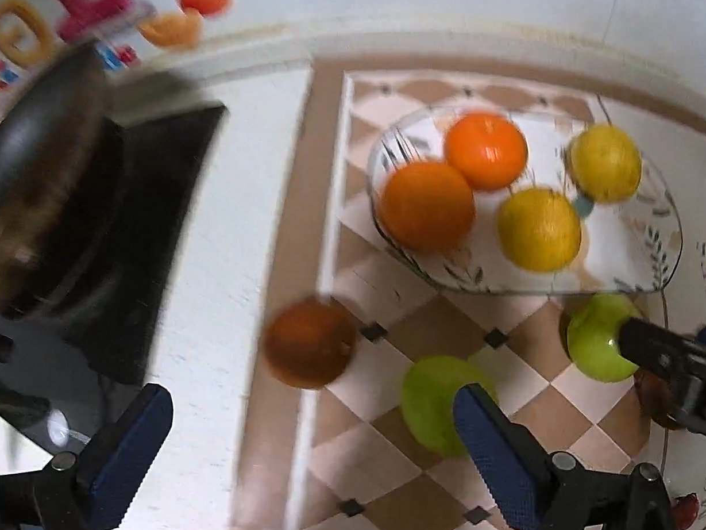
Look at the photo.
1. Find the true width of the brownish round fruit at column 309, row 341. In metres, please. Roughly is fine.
I'd say 0.05 m.
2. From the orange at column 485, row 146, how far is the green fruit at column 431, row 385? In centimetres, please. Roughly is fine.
Best guess: 15 cm.
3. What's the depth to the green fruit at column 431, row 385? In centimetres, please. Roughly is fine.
Depth: 17 cm.
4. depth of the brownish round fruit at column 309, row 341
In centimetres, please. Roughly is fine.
19 cm or so.
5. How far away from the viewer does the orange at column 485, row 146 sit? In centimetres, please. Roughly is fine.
Looks like 19 cm.
